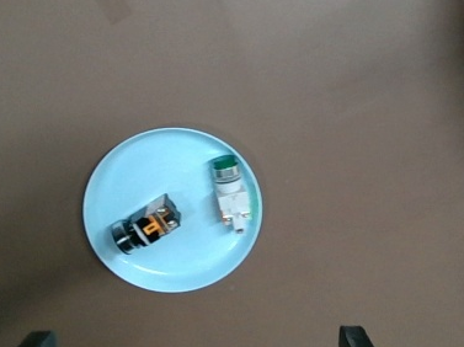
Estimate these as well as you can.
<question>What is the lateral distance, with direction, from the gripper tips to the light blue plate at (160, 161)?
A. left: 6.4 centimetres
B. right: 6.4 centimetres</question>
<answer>A. left: 6.4 centimetres</answer>
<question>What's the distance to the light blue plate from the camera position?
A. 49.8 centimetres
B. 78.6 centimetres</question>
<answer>A. 49.8 centimetres</answer>
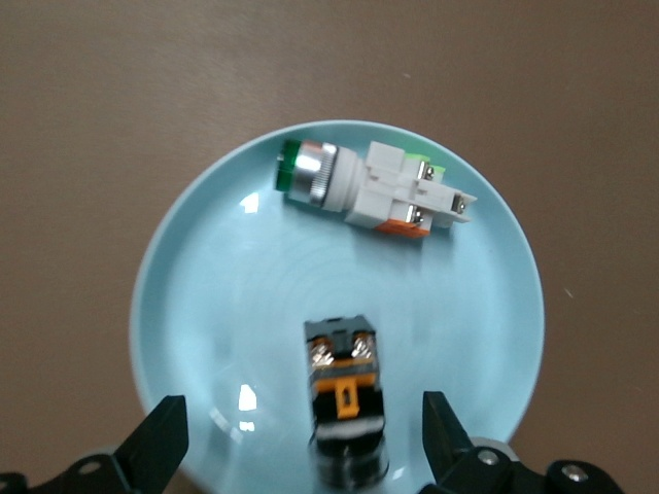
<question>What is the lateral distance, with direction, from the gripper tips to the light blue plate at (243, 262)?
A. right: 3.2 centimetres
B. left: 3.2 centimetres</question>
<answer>B. left: 3.2 centimetres</answer>
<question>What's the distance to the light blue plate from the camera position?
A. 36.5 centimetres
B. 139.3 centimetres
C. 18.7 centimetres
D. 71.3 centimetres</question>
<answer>C. 18.7 centimetres</answer>
